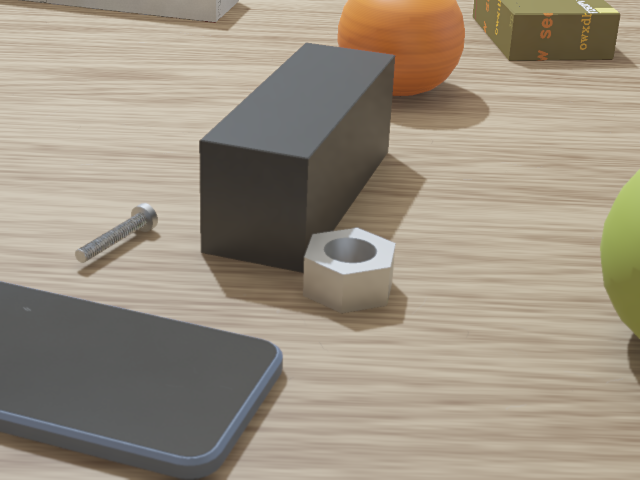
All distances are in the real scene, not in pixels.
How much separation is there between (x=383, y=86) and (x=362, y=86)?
29 mm

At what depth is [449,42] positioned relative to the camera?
0.595 meters

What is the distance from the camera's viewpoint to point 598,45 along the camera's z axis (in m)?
0.685

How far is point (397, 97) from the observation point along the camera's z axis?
0.624 metres

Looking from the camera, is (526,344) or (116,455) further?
(526,344)

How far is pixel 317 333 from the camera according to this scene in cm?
41.4

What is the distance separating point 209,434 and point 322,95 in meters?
0.185

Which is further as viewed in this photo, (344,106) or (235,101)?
(235,101)

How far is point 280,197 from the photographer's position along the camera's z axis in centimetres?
44.0

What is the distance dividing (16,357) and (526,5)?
0.416 m

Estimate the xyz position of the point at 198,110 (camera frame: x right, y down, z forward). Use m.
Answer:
(-0.063, -0.067, 0.596)

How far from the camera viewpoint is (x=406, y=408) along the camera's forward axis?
377 mm

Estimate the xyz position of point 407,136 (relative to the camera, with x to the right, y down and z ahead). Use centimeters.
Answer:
(4.4, -5.2, 57.7)

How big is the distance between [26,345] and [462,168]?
0.240 m

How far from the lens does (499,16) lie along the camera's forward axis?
0.696 m

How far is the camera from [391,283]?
0.444 metres

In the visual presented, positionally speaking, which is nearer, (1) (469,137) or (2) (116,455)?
(2) (116,455)

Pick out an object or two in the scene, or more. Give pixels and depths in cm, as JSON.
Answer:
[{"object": "bolt", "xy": [121, 231], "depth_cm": 46.2}, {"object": "box", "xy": [550, 28], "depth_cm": 67.6}]
